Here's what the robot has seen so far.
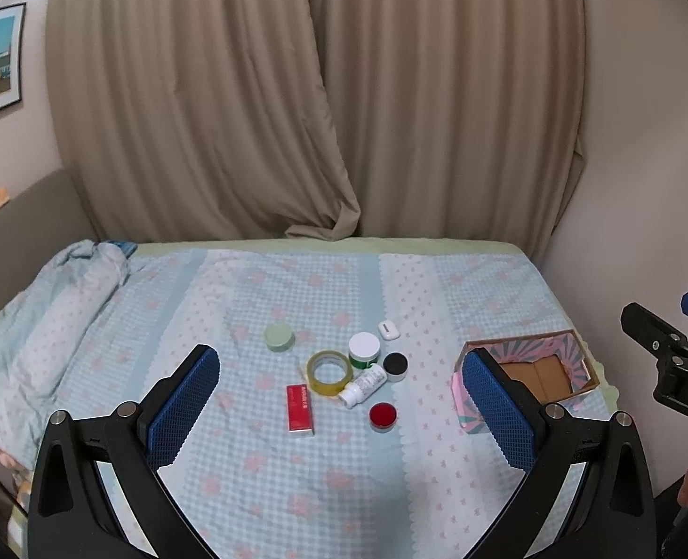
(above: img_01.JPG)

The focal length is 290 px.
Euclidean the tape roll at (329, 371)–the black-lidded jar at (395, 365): 161 millimetres
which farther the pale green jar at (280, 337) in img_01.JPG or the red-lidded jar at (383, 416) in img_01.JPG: The pale green jar
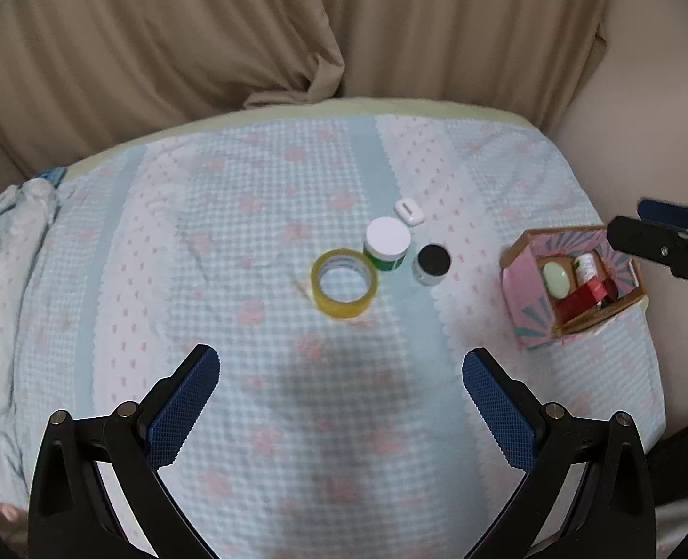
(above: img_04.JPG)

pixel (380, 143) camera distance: 628 millimetres
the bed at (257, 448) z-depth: 345 millimetres
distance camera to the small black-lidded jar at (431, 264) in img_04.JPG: 453 millimetres
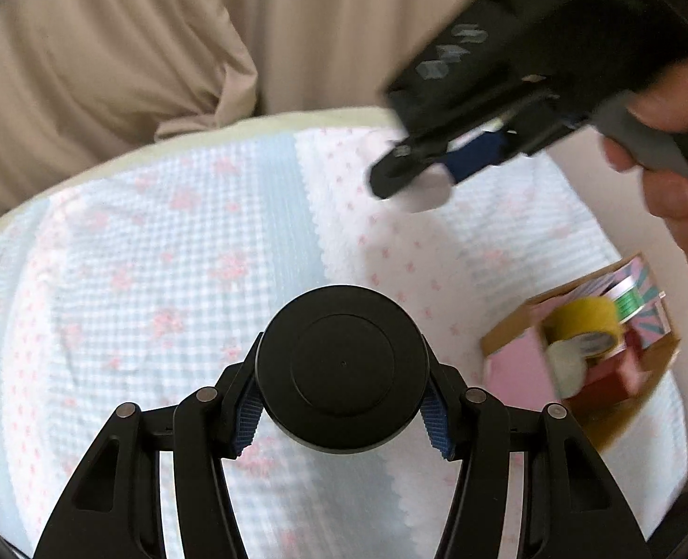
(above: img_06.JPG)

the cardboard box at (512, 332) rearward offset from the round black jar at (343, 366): 178 millimetres
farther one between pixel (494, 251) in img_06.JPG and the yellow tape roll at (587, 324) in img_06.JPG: Pixel (494, 251) in img_06.JPG
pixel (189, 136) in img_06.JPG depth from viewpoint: 532 millimetres
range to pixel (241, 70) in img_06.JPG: 427 millimetres
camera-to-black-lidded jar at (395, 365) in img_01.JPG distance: 662 millimetres
